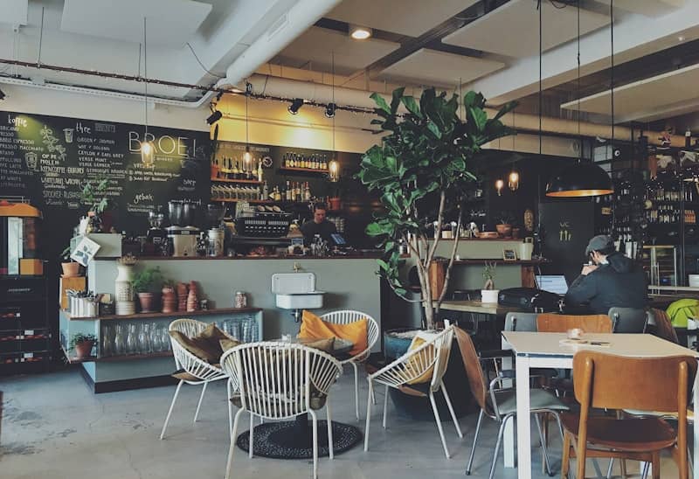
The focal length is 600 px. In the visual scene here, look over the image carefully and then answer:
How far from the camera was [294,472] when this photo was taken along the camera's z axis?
3633mm

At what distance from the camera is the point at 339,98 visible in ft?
27.7

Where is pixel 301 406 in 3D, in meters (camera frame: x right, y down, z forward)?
(-0.29, 0.98, 3.51)

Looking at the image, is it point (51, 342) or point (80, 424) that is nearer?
point (80, 424)

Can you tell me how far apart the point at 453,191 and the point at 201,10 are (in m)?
3.20

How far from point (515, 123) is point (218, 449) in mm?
7647

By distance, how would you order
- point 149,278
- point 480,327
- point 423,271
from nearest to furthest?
point 423,271 < point 149,278 < point 480,327

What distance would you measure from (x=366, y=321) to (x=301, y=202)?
437 centimetres

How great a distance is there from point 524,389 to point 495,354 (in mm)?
587

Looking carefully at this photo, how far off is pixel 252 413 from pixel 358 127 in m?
7.22

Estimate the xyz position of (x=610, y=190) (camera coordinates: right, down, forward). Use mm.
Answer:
(2583, -480, 5902)

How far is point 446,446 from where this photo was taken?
3.95m

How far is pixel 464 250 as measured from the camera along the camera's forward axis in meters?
8.05

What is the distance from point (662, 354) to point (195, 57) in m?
6.38

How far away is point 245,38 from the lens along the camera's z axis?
6.30m

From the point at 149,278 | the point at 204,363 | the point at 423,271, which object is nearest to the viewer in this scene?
the point at 204,363

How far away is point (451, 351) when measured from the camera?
4746 mm

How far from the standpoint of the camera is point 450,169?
4.47 meters

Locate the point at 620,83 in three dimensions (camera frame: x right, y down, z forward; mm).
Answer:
(4449, -2558, 9773)

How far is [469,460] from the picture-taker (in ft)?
12.2

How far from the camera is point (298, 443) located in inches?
161

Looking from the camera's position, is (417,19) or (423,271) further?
(417,19)

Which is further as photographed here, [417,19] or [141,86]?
[141,86]
